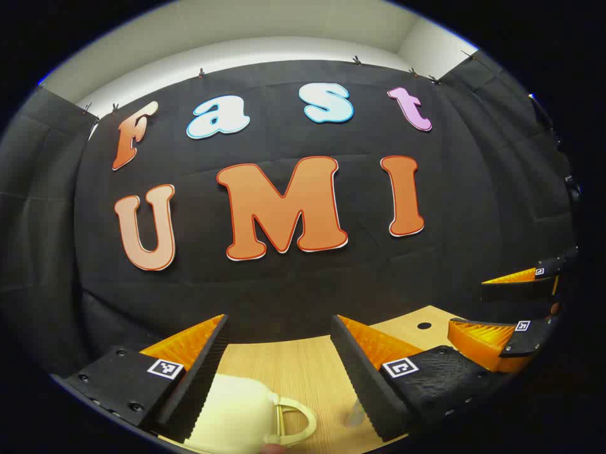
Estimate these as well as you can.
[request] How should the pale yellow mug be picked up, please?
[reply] Gently, by its handle
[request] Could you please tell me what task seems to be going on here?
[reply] Possibly reaching for a mug
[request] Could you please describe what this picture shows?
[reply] A fisheye view shows black and orange gripper fingers above a light wooden surface with a pale yellow mug, in front of a black cloth decorated with colourful letters.
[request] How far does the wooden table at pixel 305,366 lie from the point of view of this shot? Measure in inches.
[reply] 18.4 inches
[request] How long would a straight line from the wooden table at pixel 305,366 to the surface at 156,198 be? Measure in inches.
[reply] 31.2 inches
